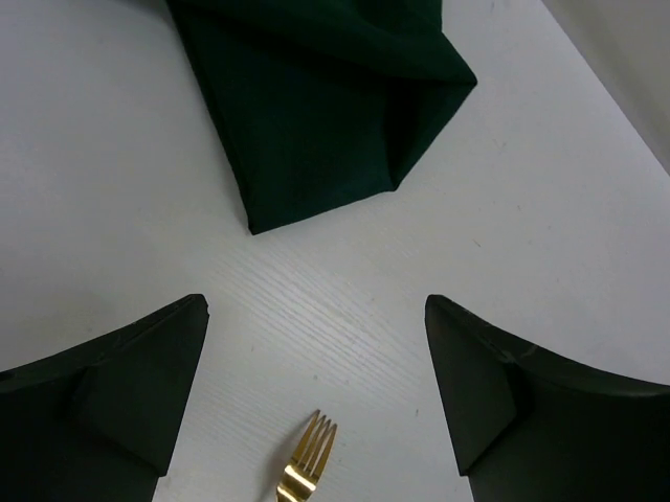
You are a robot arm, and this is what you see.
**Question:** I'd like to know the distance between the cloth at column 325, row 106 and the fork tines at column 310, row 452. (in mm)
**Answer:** 224 millimeters.

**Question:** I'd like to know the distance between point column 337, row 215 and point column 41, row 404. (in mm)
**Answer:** 234 millimeters.

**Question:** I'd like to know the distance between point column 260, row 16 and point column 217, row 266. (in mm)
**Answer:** 148 millimeters.

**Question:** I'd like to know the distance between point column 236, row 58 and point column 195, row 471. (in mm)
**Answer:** 245 millimeters.

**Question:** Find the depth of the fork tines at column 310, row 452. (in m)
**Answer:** 0.260 meters.

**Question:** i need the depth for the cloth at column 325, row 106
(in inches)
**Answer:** 10.6 inches.

